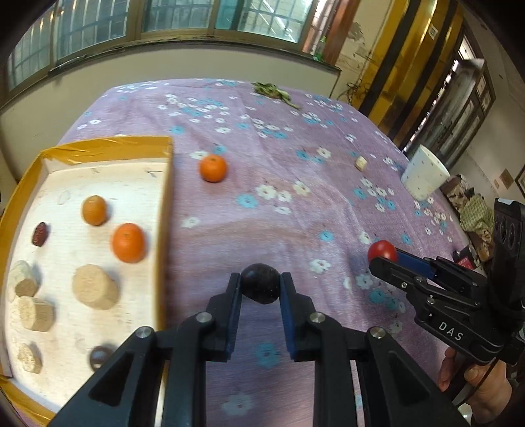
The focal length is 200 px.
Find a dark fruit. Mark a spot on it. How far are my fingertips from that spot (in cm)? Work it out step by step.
Where the fingertips would meet: pixel (258, 278), depth ≈ 13.1 cm
Dark fruit: pixel (259, 279), depth ≈ 11.5 cm
Forward = object depth − fingertip depth = 11.5 − 13.1 = -1.6 cm
Right of the fingertips ≈ 0.1 cm
Down from the fingertips ≈ -0.4 cm
Straight-line distance = √(forward² + right² + down²) = √((-1.6)² + 0.1² + (-0.4)²) = 1.7 cm
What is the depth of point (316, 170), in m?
0.301
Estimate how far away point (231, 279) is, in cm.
11.3
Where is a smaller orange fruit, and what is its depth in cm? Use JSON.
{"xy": [94, 206], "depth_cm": 15.1}
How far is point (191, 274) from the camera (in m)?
0.171
